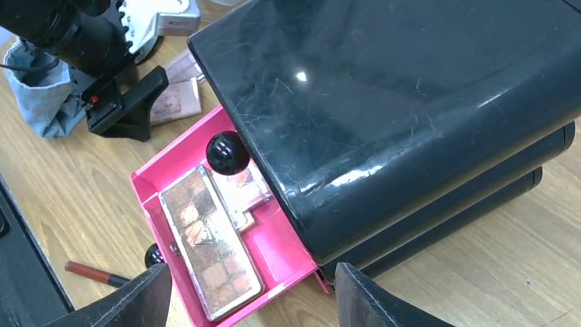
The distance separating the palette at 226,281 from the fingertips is 0.162 m.
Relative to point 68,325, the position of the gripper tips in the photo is higher.
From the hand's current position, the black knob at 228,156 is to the left.
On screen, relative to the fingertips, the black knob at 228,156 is higher.
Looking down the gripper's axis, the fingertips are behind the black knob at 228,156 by 0.118 m.
